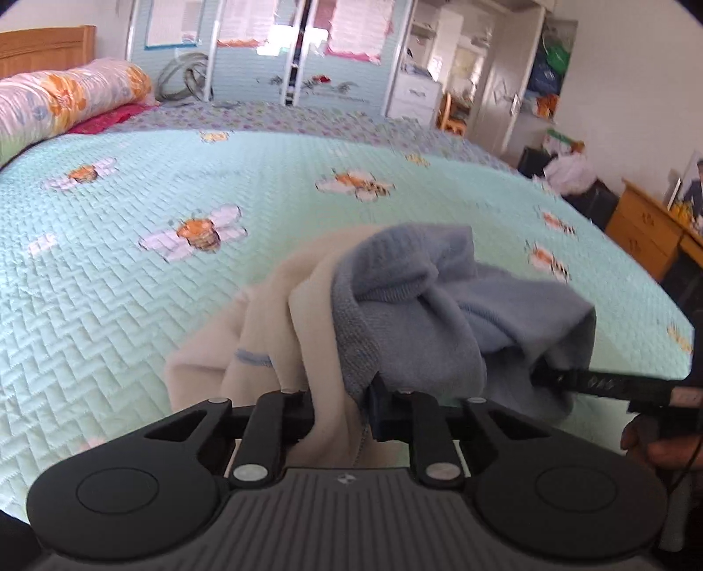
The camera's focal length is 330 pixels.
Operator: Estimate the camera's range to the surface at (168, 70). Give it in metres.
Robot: 1.683 metres
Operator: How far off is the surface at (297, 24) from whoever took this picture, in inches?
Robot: 66.4 inches
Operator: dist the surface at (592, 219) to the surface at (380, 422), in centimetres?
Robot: 171.6 centimetres
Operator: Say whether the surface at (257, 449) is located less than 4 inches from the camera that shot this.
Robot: Yes
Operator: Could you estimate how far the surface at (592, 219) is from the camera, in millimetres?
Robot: 1246 millimetres
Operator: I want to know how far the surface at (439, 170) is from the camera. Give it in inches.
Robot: 32.8 inches
